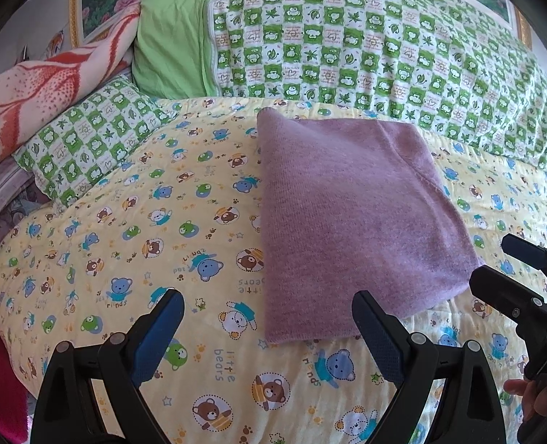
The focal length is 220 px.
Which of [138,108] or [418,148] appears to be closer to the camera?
[418,148]

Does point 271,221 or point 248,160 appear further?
point 248,160

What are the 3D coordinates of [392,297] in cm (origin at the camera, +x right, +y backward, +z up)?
(10.1, -16.2, -6.3)

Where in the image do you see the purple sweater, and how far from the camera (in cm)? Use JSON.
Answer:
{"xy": [348, 225], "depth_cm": 19.0}

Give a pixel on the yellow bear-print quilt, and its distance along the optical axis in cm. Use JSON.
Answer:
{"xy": [127, 247], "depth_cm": 25.0}

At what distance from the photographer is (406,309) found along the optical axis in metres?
0.16

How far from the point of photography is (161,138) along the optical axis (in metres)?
0.42

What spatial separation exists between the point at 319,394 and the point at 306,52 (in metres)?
0.56

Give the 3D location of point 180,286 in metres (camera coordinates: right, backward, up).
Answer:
(-0.098, -0.214, -0.068)

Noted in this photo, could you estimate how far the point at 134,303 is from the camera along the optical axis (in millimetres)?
196

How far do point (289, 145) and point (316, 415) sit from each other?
0.893ft

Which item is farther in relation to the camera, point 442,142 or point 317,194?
point 442,142

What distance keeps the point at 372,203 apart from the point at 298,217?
0.254 ft

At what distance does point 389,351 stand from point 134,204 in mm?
369

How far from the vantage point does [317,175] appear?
226 mm

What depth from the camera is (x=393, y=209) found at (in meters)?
0.20

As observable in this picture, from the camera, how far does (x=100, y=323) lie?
0.17 meters

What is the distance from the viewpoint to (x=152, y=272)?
0.741 feet

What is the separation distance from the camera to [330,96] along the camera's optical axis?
1.472ft
